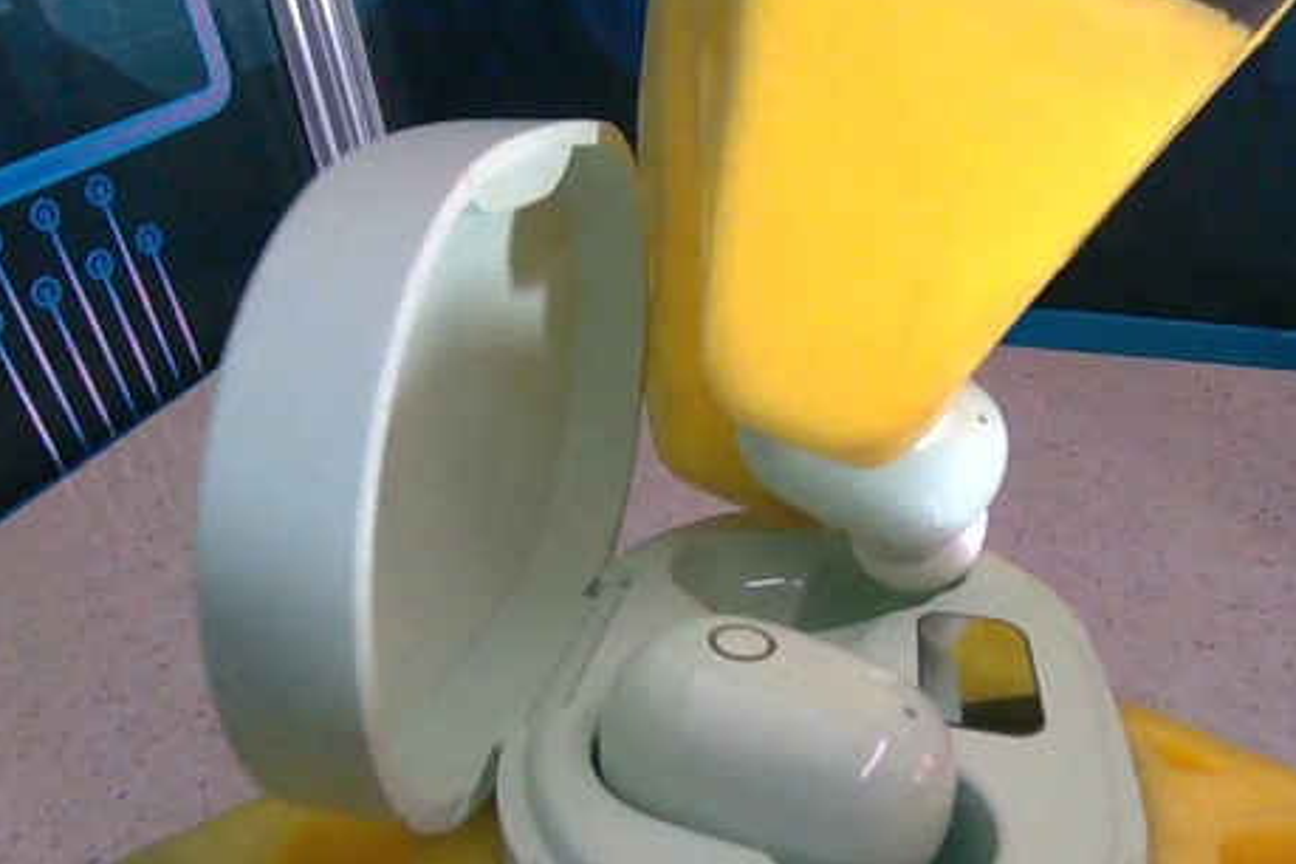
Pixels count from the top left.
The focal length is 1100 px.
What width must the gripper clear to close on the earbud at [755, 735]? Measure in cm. 1.2 cm wide.
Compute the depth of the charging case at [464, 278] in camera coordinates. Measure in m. Approximately 0.071 m.
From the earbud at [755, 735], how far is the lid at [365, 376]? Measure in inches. They're about 1.1 in apart.
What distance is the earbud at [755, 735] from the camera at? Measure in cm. About 5.8 cm.
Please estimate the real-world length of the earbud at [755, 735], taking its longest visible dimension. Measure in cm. It's about 2.0 cm long.
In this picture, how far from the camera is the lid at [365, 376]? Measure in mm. It's roughly 47 mm from the lens.
